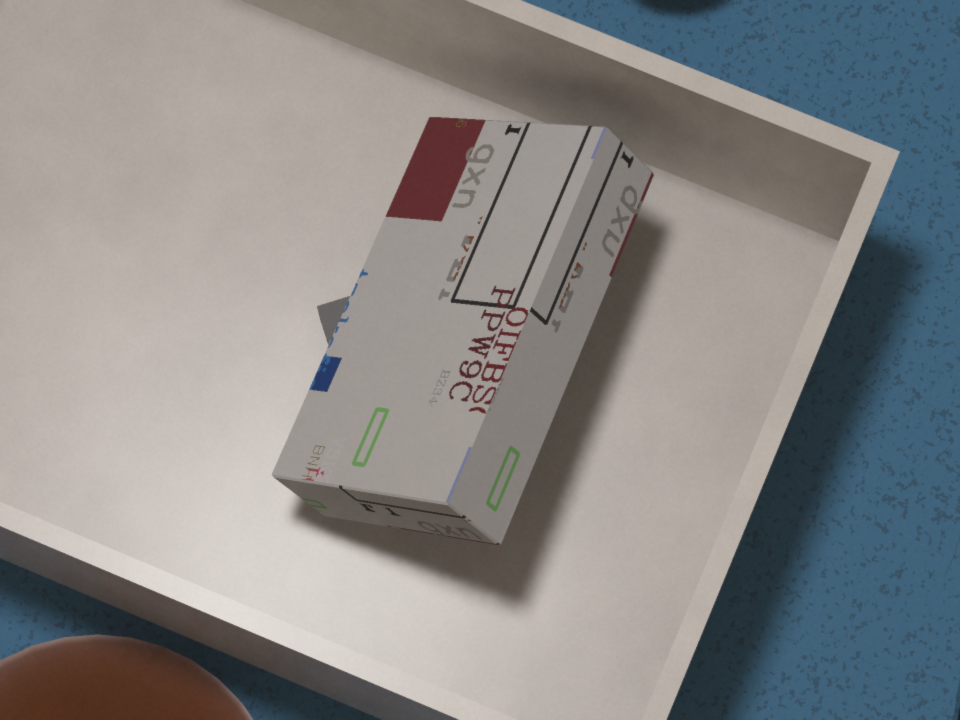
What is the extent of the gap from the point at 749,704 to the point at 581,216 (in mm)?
210

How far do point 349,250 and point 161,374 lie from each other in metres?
0.09

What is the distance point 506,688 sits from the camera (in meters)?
1.32

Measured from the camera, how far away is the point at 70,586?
1.32 meters

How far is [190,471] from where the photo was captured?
4.385 ft

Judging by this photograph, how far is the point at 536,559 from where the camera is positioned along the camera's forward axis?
132.7cm

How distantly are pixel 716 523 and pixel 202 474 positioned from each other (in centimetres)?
20.8

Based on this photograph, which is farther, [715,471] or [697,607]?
[715,471]

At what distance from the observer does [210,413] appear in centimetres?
134.2

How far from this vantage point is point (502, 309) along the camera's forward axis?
125.4cm

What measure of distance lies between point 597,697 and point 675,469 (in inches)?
3.83

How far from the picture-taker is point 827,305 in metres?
1.23

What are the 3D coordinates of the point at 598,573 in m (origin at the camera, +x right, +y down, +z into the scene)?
(0.047, 0.085, 1.326)

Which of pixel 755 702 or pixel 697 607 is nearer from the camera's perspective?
pixel 697 607

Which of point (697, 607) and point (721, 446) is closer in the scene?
point (697, 607)

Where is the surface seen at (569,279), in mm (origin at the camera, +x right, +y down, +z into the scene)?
(34, -31, 1261)

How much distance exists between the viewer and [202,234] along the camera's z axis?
1.36 meters
